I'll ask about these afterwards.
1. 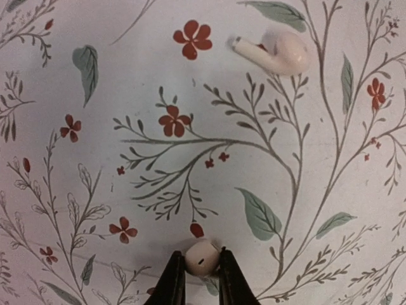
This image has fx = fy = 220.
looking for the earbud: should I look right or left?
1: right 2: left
1
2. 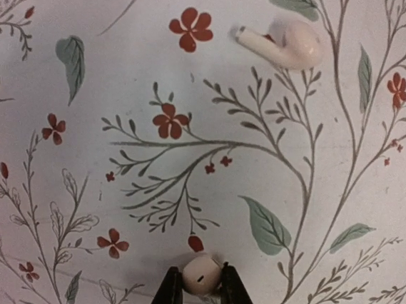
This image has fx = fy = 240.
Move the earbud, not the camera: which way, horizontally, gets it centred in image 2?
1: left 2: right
1
